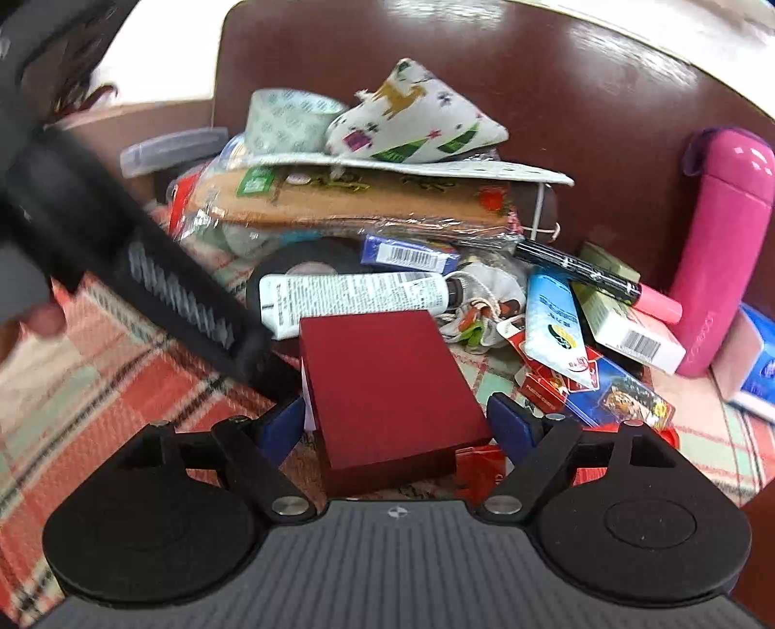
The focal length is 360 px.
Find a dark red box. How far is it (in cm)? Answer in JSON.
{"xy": [383, 387], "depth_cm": 12.9}
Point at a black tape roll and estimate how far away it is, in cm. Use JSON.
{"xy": [310, 257], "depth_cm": 22.1}
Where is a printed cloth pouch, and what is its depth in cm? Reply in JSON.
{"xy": [417, 121], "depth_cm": 20.9}
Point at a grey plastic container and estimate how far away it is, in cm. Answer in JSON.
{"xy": [170, 145], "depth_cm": 29.7}
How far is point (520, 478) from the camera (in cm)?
6.6
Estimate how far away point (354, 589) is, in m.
0.04
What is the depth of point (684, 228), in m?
0.23
